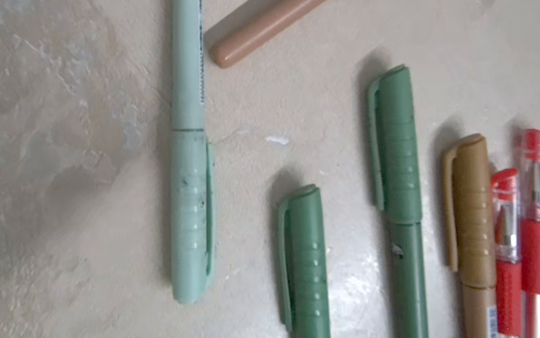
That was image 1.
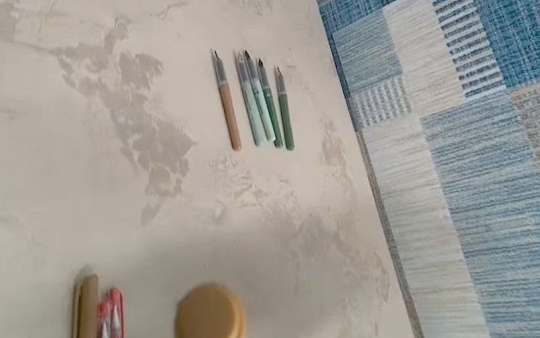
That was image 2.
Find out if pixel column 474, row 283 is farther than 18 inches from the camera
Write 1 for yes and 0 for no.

1

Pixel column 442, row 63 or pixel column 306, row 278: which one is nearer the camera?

It's pixel column 306, row 278.

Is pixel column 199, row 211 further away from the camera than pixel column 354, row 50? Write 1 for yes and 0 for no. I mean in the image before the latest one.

0

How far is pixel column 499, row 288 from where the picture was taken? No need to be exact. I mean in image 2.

32 inches from the camera.

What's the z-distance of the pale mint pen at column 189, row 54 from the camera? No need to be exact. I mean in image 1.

Roughly 6 inches.

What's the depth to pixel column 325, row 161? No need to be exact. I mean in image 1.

7 inches from the camera.

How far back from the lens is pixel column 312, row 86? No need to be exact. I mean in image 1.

The camera is 7 inches from pixel column 312, row 86.

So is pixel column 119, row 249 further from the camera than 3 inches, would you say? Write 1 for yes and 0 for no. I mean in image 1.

1

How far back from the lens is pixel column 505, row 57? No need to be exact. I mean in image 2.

31 inches from the camera.

